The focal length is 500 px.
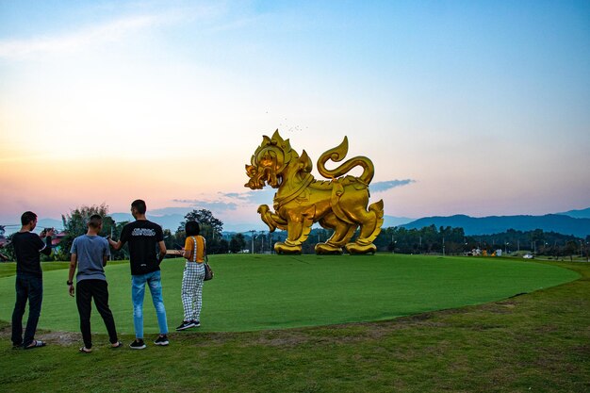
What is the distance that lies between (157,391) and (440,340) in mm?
3921

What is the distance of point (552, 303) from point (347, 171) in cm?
1101

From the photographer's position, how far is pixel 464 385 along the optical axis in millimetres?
5270

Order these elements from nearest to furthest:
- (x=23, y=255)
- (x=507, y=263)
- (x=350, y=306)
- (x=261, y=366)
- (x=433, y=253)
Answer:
(x=261, y=366) < (x=23, y=255) < (x=350, y=306) < (x=507, y=263) < (x=433, y=253)

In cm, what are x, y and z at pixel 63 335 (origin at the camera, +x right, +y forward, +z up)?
(-367, 800, -221)

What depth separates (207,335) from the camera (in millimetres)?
7695

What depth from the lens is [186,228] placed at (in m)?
8.10

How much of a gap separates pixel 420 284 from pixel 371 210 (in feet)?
23.6

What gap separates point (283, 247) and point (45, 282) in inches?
329

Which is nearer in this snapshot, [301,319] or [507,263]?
[301,319]

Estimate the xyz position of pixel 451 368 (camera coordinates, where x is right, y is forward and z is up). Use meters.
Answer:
(1.82, 5.86, -1.99)

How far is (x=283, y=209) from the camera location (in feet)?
64.3

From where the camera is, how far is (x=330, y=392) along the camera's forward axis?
5141 millimetres

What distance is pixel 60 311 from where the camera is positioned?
10.4m

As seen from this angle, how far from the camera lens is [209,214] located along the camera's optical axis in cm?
6538

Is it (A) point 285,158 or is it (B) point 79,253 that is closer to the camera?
(B) point 79,253

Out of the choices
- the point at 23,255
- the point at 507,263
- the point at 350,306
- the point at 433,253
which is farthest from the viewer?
the point at 433,253

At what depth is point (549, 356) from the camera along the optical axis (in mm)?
6277

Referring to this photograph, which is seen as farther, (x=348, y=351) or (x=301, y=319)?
(x=301, y=319)

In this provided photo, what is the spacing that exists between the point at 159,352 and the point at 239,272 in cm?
908

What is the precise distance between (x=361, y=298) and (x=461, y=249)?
167ft

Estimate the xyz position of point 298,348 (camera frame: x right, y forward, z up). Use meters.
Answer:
(0.04, 6.78, -2.04)

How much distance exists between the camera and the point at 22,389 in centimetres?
551
